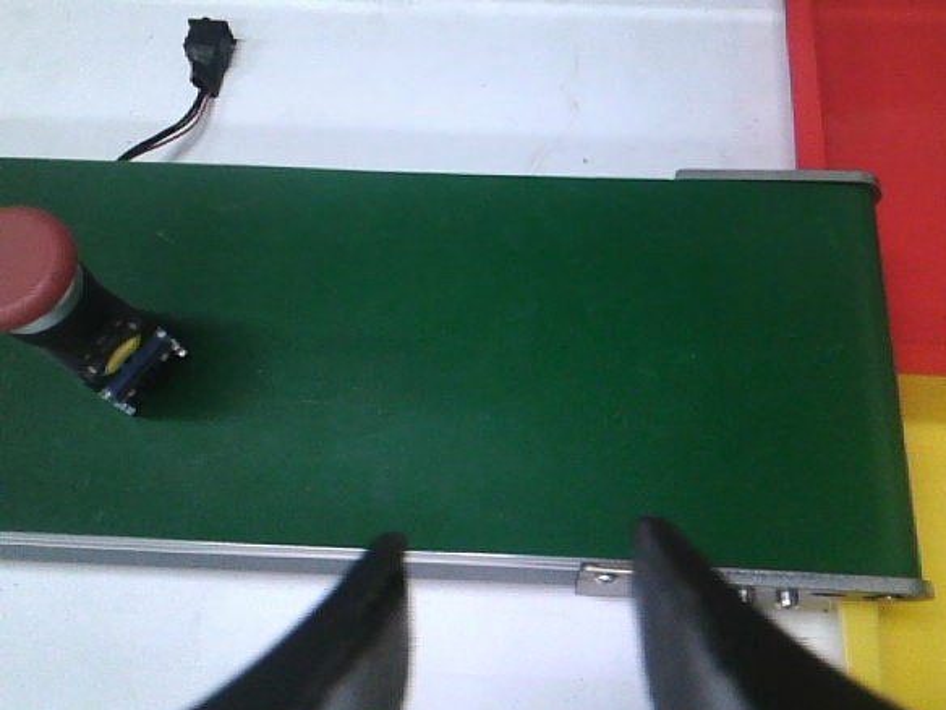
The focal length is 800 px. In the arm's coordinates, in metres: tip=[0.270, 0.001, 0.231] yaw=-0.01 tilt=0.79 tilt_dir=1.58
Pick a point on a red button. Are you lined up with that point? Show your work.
Red button: at (38, 247)
Where the gripper would land if lowered straight down: (549, 681)
Error right in the image: about -0.133 m
Error up in the image: about 0.104 m
Image right, in the arm's axes = (cos(yaw), sin(yaw)) = (cos(-0.01), sin(-0.01)) = (1.000, -0.010)
Image up, in the arm's axes = (-sin(yaw), cos(yaw)) = (0.010, 1.000)
Move = error right * image right + error up * image up = -0.133 * (1.000, -0.010) + 0.104 * (0.010, 1.000) = (-0.132, 0.105) m
New position = tip + move = (0.270, 0.001) + (-0.132, 0.105) = (0.138, 0.106) m
Distance to move = sqrt((-0.132)^2 + 0.105^2) = 0.169 m
Lined up (within 0.02 m)? 0.169 >= 0.02, so no
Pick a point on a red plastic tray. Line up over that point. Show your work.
Red plastic tray: at (912, 89)
Where the gripper would land if lowered straight down: (549, 681)
Error right in the image: about 0.194 m
Error up in the image: about 0.274 m
Image right, in the arm's axes = (cos(yaw), sin(yaw)) = (cos(-0.01), sin(-0.01)) = (1.000, -0.010)
Image up, in the arm's axes = (-sin(yaw), cos(yaw)) = (0.010, 1.000)
Move = error right * image right + error up * image up = 0.194 * (1.000, -0.010) + 0.274 * (0.010, 1.000) = (0.197, 0.272) m
New position = tip + move = (0.270, 0.001) + (0.197, 0.272) = (0.467, 0.273) m
Distance to move = sqrt(0.197^2 + 0.272^2) = 0.336 m
Lined up to begin with (within 0.02 m)? 0.336 >= 0.02, so no
